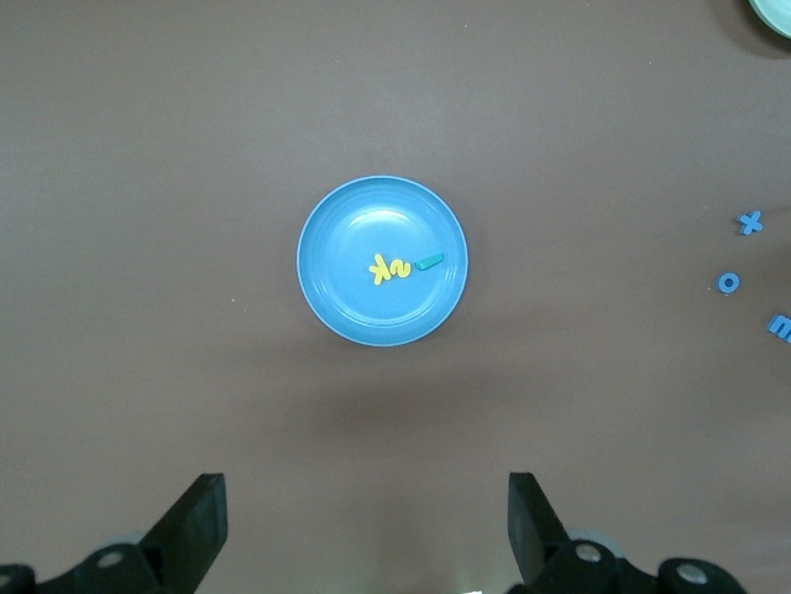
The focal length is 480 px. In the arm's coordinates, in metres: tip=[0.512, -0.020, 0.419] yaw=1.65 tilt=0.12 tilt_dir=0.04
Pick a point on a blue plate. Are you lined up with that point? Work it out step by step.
Blue plate: at (383, 246)
Where the gripper would land: (392, 283)
Gap right in the picture ≈ -0.009 m
Gap up in the picture ≈ 0.044 m
Picture right, in the arm's axes = (cos(yaw), sin(yaw)) = (cos(1.65), sin(1.65)) = (-0.079, 0.997)
Picture up, in the arm's axes = (-sin(yaw), cos(yaw)) = (-0.997, -0.079)
Move = gap right × picture right + gap up × picture up = -0.009 × (-0.079, 0.997) + 0.044 × (-0.997, -0.079) = (-0.043, -0.012) m
New position = tip + move = (0.512, -0.020) + (-0.043, -0.012) = (0.469, -0.032) m
Length of the move = √((-0.043)² + (-0.012)²) = 0.045 m
Lined up (within 0.02 m)? 0.045 ≥ 0.02, so no
